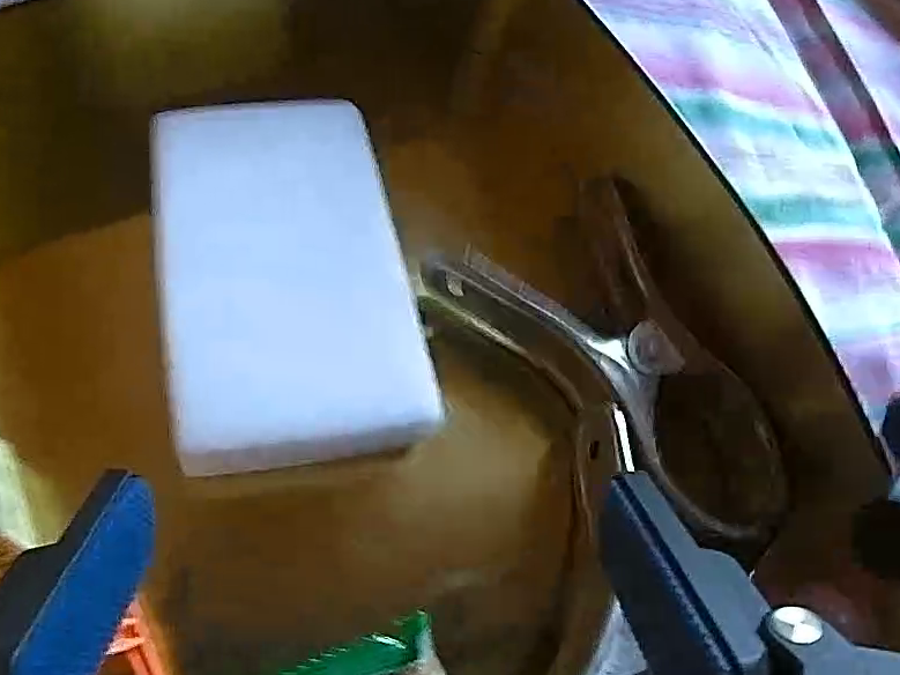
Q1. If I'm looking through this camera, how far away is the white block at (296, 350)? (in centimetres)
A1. 15.6 centimetres.

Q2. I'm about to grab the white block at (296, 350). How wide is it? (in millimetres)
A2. 59 millimetres.

